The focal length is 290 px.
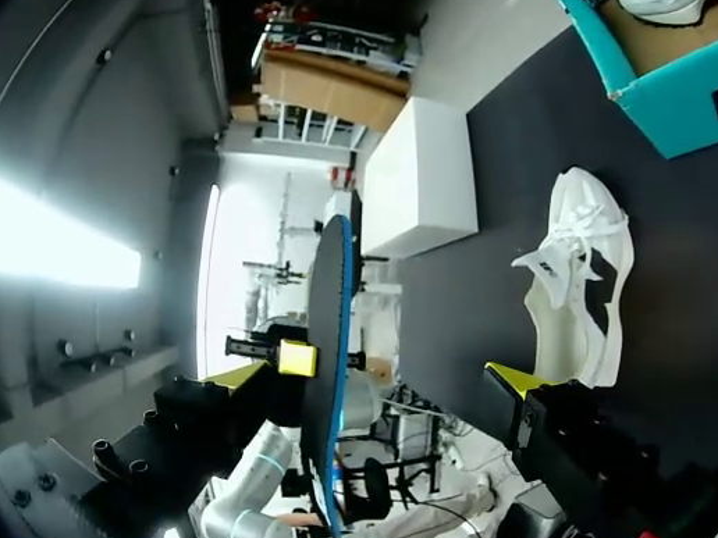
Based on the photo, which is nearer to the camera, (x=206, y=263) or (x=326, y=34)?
(x=326, y=34)

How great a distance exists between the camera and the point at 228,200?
14.900ft

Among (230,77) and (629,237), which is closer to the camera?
(629,237)

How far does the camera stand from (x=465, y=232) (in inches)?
22.67

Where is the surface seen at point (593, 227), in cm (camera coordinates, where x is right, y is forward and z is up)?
(25.3, 24.3, 4.4)

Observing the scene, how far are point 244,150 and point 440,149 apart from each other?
192.34 inches

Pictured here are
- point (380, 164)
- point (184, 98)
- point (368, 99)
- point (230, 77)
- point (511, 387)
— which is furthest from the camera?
point (230, 77)

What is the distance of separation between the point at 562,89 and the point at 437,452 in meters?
2.223

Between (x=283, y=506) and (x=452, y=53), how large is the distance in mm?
6210

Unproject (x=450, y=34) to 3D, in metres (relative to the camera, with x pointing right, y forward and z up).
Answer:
(0.798, 1.970, 2.161)

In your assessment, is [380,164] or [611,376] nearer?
[611,376]

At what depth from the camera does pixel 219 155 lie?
4.492 m

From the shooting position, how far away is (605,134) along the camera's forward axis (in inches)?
10.25

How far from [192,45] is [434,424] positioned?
4846 millimetres

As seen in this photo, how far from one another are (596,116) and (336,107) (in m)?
3.521

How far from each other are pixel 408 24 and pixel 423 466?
15.751ft

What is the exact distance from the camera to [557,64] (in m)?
0.319

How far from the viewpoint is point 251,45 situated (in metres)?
3.627

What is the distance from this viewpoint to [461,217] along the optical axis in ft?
1.805

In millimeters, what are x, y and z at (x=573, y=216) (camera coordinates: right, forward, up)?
(236, 259, 58)

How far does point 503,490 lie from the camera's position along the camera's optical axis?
3.779ft

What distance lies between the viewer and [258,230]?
15.066 feet

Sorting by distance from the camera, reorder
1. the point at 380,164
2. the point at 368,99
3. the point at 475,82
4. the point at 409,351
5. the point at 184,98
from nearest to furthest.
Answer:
the point at 380,164 < the point at 409,351 < the point at 475,82 < the point at 368,99 < the point at 184,98
